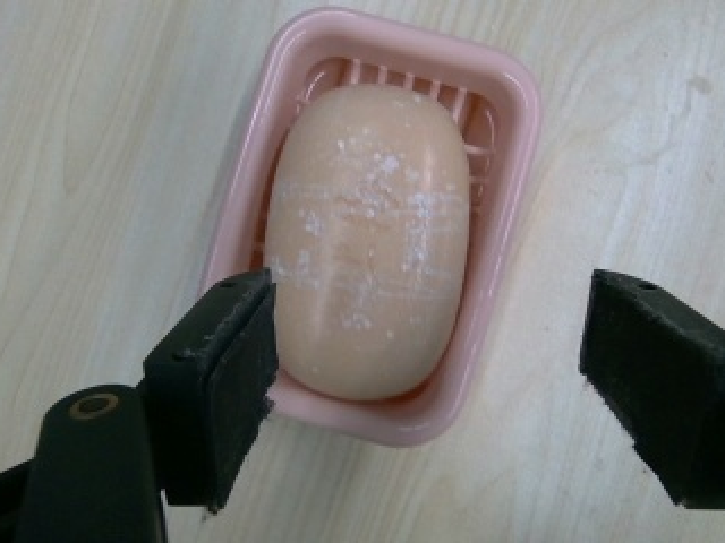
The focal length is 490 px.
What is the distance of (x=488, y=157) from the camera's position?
15.4 centimetres

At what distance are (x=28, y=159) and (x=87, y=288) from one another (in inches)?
2.05

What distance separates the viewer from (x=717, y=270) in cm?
16.8

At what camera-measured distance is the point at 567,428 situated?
17.1 centimetres

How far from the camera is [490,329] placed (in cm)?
17.3

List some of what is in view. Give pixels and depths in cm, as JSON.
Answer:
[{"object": "pink ribbed soap dish", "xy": [508, 125], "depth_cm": 14.5}]

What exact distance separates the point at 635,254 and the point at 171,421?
0.533ft

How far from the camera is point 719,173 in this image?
0.169 metres

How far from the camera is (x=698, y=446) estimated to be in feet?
0.218

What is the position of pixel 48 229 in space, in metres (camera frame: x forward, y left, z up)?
(0.184, 0.114, 0.015)

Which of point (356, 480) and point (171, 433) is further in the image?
point (356, 480)

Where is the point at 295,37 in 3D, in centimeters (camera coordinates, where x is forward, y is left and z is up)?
(14.8, 2.0, 7.0)

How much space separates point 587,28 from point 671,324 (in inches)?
5.57

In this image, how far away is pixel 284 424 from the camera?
0.178 metres

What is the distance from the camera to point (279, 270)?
0.449ft

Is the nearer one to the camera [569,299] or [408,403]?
[408,403]

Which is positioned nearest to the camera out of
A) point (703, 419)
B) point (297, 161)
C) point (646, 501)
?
point (703, 419)

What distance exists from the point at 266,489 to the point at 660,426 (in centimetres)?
14.3
